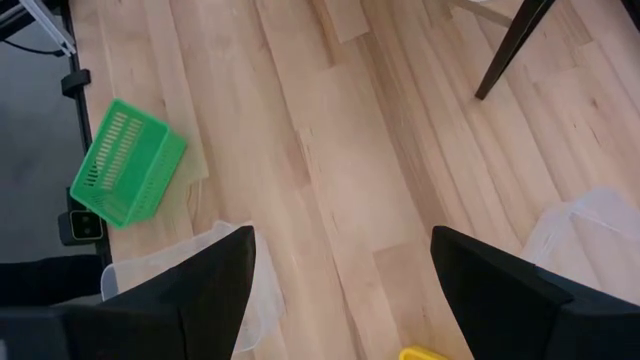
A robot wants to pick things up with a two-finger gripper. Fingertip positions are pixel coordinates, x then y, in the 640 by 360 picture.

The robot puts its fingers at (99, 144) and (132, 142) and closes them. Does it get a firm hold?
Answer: Yes

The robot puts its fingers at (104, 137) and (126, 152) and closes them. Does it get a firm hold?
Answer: Yes

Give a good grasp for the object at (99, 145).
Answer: [[151, 139], [164, 104]]

